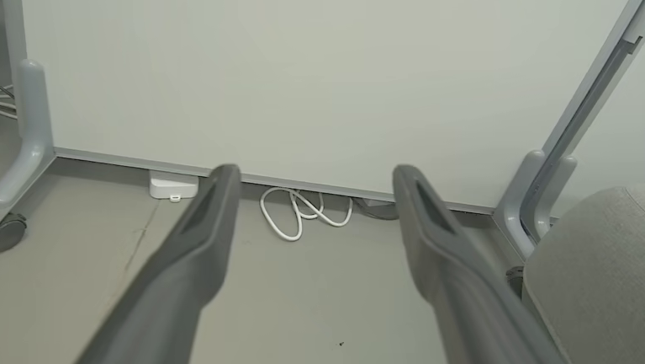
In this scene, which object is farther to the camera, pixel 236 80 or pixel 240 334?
pixel 236 80

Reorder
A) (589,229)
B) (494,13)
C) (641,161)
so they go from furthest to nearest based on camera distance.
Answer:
(641,161) > (494,13) > (589,229)

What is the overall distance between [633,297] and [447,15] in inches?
18.58

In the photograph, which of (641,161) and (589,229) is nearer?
(589,229)

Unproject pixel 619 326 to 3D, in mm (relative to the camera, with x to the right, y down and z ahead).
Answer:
(364, 177, 497)

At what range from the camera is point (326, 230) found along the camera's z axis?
0.85 meters

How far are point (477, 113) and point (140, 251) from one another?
0.65 metres

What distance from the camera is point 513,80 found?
724mm

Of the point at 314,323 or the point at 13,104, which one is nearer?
the point at 314,323

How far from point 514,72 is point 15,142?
99.4cm

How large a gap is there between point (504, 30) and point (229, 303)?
0.64 metres

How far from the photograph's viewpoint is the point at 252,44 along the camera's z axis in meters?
0.65

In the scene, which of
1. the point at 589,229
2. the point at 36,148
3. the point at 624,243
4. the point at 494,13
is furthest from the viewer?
the point at 36,148

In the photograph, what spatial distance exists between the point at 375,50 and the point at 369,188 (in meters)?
0.29

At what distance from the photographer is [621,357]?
487 millimetres

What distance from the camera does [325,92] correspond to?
28.10 inches

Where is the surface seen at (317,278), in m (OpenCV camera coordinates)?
(-0.007, 0.170, 0.744)

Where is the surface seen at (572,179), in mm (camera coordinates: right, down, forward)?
(550, -4, 884)

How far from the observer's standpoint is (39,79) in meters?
0.66

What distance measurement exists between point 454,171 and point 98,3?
27.65 inches

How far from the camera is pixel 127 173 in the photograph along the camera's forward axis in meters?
0.84

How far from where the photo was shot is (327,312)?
2.279ft

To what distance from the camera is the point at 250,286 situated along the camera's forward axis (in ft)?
2.29
